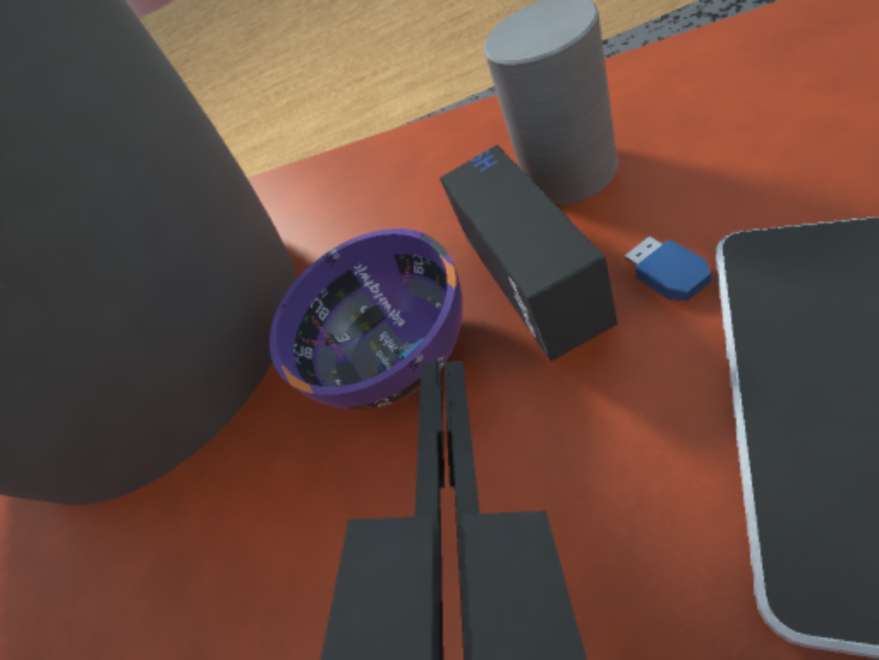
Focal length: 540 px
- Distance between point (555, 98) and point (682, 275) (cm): 9.0
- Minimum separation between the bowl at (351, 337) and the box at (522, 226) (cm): 1.5
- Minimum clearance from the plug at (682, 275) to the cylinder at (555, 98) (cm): 4.5
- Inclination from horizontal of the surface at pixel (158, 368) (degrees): 83
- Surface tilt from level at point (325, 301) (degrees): 69
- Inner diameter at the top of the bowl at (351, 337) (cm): 7.8
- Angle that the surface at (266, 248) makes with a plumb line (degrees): 8
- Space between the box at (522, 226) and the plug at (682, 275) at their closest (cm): 1.9
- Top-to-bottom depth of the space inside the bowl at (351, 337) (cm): 3.5
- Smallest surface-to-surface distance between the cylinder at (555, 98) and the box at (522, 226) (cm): 1.0
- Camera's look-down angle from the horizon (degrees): 48
